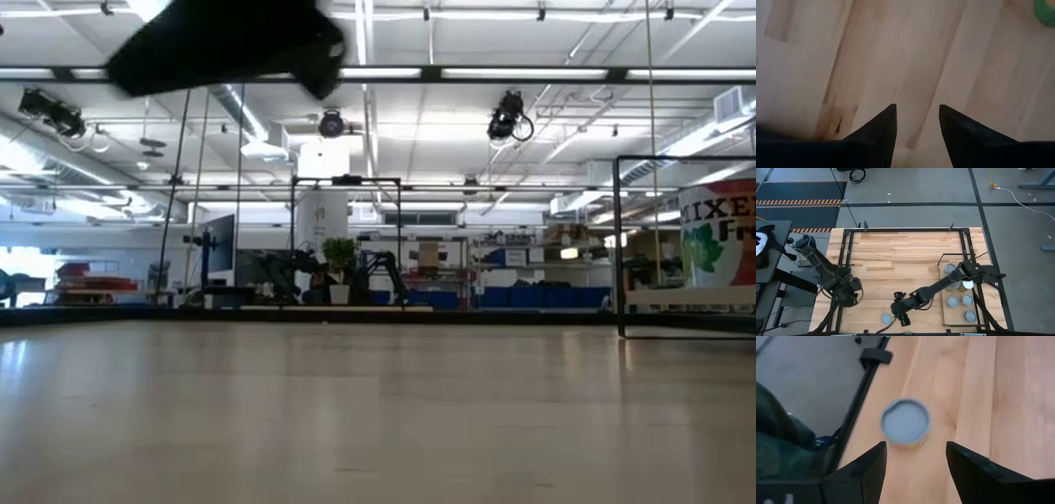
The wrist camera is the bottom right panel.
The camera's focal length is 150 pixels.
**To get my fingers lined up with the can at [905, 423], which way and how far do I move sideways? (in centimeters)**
Left: 1.0 centimeters.

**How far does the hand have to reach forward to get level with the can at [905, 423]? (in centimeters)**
10.6 centimeters.

